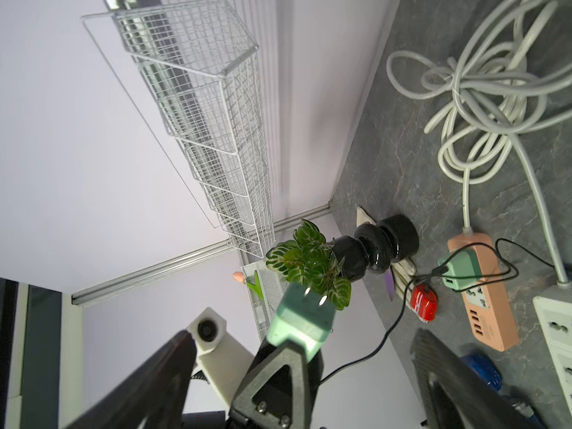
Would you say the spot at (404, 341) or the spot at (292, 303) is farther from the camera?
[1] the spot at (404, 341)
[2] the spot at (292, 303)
[1] the spot at (404, 341)
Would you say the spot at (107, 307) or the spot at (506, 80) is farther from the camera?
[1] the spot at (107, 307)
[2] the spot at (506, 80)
[1] the spot at (107, 307)
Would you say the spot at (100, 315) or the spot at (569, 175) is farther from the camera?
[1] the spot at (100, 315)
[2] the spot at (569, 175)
[1] the spot at (100, 315)
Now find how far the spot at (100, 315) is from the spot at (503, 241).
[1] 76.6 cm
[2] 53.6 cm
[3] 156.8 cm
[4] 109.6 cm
[4] 109.6 cm
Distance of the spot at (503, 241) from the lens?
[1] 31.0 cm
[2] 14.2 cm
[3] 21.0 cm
[1] 31.0 cm
